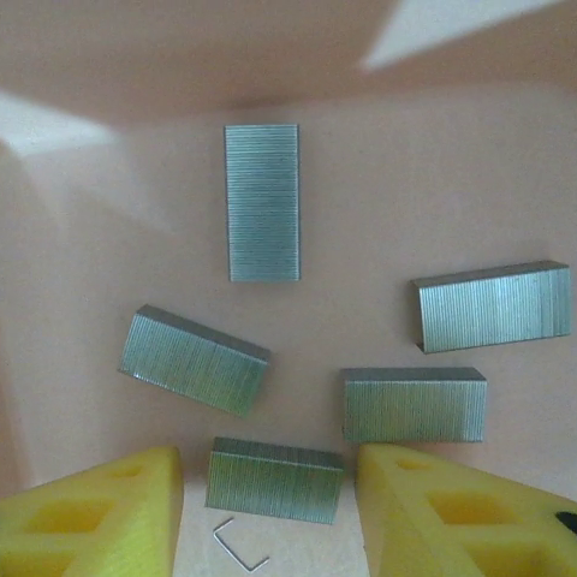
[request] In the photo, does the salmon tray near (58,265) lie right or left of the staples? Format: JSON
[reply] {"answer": "left"}
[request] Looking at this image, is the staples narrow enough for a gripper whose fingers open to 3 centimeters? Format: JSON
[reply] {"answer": true}
